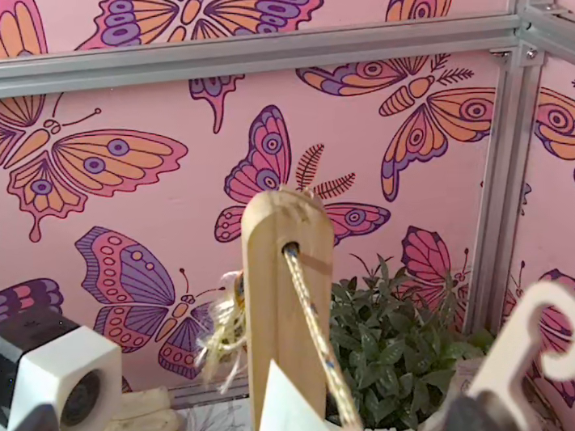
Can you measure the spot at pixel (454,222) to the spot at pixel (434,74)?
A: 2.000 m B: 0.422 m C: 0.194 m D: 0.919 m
C
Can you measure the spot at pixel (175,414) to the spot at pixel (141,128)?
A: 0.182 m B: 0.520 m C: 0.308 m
C
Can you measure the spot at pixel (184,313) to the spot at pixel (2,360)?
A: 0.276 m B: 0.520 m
B
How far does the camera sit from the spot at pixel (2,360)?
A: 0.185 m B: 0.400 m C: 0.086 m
A
